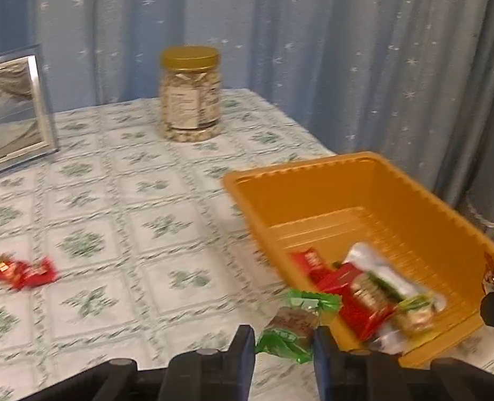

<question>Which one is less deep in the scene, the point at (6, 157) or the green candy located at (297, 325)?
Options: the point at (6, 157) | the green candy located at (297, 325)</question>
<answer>the green candy located at (297, 325)</answer>
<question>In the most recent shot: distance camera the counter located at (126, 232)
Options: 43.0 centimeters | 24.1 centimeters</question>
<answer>43.0 centimeters</answer>
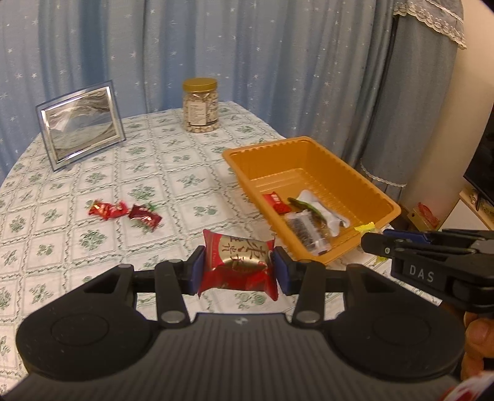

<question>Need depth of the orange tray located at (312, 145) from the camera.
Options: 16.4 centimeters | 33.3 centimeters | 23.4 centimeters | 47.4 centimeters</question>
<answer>47.4 centimeters</answer>
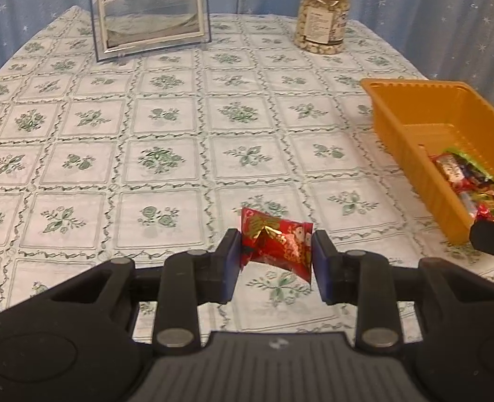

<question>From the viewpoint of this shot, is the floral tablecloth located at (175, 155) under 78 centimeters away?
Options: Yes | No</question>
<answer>Yes</answer>
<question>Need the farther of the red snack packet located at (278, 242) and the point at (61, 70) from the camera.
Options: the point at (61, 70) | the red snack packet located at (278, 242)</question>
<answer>the point at (61, 70)</answer>
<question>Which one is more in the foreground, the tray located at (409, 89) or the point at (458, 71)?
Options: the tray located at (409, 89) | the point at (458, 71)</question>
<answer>the tray located at (409, 89)</answer>
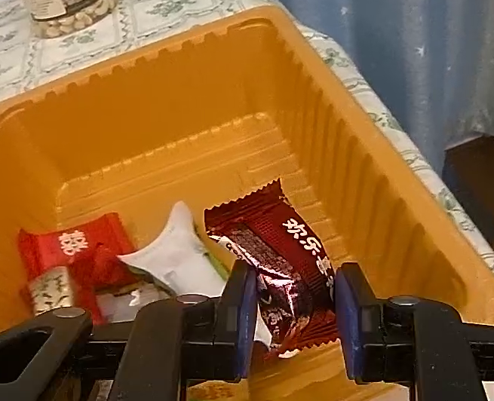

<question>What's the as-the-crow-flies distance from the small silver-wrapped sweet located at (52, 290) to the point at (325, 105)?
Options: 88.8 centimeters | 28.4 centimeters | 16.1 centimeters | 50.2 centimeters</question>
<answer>16.1 centimeters</answer>
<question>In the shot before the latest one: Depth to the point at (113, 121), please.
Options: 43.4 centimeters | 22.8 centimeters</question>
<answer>43.4 centimeters</answer>
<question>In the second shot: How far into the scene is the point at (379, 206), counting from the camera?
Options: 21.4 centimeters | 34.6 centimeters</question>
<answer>34.6 centimeters</answer>
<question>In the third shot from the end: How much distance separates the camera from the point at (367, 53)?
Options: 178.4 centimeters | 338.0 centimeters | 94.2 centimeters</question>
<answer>94.2 centimeters</answer>
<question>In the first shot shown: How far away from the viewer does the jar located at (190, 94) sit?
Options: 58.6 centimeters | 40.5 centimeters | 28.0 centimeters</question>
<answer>58.6 centimeters</answer>
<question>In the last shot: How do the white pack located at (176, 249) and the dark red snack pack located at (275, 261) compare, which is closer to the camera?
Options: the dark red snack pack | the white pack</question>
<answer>the dark red snack pack</answer>
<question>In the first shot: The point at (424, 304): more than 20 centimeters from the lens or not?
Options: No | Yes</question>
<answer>Yes</answer>
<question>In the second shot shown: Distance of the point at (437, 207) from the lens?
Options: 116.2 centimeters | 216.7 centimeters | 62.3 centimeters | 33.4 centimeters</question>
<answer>116.2 centimeters</answer>
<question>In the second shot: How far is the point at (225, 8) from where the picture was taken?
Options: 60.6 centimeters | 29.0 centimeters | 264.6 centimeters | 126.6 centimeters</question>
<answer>60.6 centimeters</answer>
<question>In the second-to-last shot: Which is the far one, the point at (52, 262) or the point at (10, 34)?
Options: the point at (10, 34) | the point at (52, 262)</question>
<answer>the point at (10, 34)</answer>
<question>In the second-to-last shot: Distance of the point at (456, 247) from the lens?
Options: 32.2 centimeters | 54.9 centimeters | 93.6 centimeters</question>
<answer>32.2 centimeters</answer>
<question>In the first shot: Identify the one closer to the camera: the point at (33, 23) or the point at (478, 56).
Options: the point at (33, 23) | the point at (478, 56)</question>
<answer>the point at (33, 23)</answer>
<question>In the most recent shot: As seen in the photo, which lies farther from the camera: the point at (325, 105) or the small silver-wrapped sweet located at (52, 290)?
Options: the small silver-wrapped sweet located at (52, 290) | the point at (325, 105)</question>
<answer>the point at (325, 105)</answer>
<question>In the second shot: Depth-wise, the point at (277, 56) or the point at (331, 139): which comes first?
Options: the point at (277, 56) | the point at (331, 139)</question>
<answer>the point at (277, 56)</answer>
